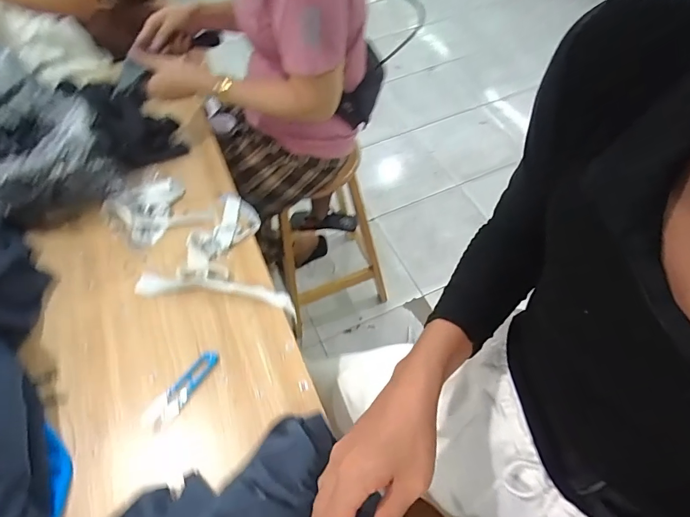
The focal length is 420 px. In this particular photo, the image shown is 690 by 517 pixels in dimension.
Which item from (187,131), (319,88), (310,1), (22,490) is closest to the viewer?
(22,490)

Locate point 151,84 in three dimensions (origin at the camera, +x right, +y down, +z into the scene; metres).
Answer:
(-0.351, -0.316, 0.757)

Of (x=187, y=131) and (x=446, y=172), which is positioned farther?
(x=446, y=172)

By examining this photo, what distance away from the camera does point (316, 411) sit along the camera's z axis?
1.765 ft

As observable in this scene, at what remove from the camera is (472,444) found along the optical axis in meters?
0.493

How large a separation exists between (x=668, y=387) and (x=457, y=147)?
192.2 cm

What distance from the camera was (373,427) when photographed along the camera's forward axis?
368 mm

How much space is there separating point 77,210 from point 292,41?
473 mm

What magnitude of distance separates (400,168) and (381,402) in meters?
1.689

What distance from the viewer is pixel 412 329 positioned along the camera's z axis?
146.7cm

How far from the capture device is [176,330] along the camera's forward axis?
0.608 metres

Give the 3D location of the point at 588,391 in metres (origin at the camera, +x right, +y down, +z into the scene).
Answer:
(0.186, 0.101, 0.318)

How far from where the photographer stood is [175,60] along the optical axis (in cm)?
77.2

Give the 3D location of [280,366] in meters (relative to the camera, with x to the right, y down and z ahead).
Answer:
(-0.089, 0.150, 0.578)

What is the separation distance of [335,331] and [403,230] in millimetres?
529

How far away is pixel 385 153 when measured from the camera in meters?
1.970

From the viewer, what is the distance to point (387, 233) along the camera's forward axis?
173.3 cm

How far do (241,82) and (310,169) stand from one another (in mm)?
229

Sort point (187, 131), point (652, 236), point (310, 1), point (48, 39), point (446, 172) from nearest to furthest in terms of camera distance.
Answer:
point (652, 236), point (310, 1), point (187, 131), point (48, 39), point (446, 172)

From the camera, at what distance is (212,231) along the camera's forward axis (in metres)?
0.708

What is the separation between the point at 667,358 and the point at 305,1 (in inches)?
25.02

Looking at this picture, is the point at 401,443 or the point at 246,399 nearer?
the point at 401,443

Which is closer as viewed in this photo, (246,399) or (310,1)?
(246,399)
